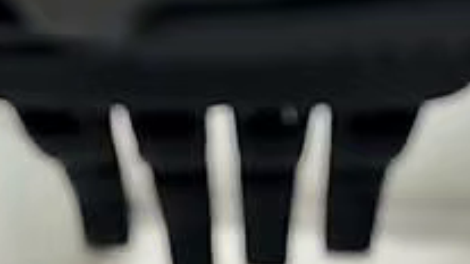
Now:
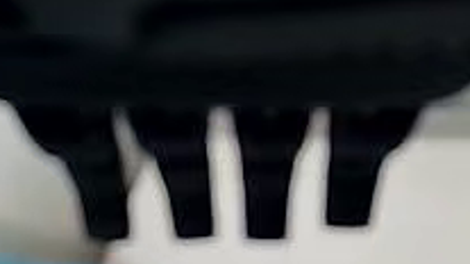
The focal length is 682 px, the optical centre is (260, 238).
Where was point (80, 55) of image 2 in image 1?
on the gripper
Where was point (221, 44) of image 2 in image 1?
on the gripper
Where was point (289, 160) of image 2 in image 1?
on the gripper
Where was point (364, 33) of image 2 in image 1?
on the gripper
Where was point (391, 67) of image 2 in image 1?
on the gripper
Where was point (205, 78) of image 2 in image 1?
on the gripper
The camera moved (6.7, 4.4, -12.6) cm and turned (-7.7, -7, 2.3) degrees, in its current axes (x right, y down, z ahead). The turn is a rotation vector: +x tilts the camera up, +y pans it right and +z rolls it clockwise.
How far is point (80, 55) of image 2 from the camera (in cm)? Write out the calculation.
In image 1: it moves with the camera, so can't triangulate
Estimated depth ≈ 6.8 cm
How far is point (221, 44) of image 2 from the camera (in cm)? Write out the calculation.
In image 1: it moves with the camera, so can't triangulate
Estimated depth ≈ 6.5 cm
